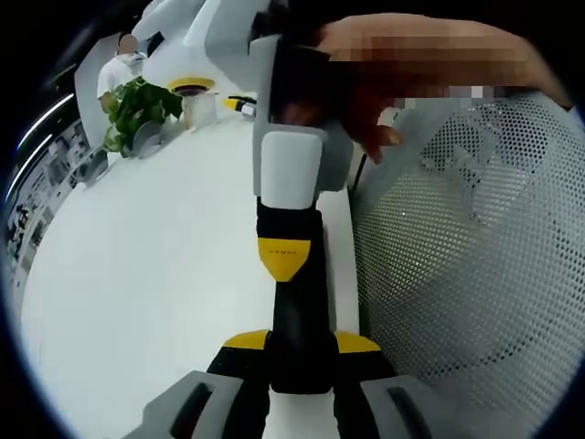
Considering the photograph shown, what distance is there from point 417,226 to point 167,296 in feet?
0.711

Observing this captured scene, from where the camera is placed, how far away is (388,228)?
0.519 feet

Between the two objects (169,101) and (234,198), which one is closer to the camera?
(234,198)

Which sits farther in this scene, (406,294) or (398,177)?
(398,177)

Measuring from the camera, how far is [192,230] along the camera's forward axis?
184mm

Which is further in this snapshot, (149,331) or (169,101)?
(169,101)

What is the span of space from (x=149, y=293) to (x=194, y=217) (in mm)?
100

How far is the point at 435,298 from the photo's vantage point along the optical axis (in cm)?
10.0

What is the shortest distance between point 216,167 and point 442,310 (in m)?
0.319

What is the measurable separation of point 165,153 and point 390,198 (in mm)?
459

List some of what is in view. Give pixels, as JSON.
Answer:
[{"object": "bench", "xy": [137, 274]}]

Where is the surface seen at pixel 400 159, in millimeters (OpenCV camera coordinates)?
(91, -67, 152)

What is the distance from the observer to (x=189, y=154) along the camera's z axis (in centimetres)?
31.3

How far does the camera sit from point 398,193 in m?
0.154

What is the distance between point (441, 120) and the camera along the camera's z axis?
103 mm

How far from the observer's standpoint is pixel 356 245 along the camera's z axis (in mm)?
194

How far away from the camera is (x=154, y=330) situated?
4.41 inches

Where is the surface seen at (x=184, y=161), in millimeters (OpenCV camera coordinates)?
(-220, -133, 293)
